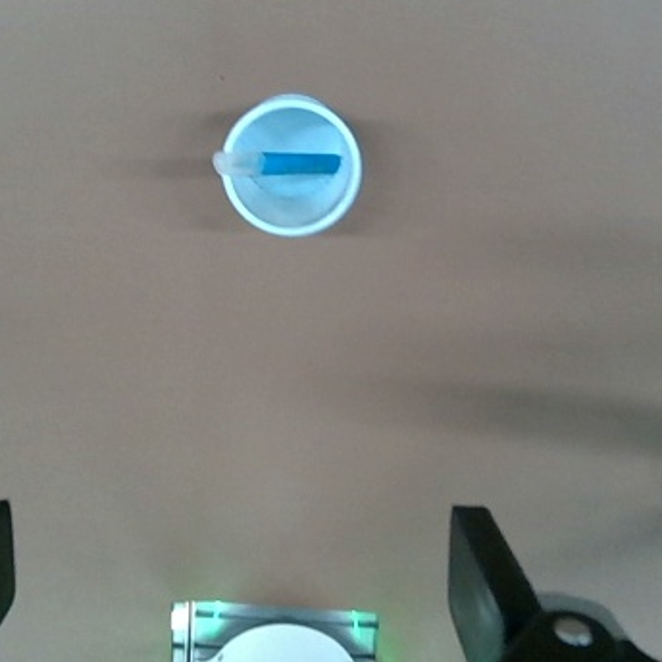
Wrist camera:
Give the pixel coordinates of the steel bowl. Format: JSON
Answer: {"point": null}
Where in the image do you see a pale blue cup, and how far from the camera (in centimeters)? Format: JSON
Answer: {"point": [295, 216], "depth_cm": 52.5}
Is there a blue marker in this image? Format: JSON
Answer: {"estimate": true}
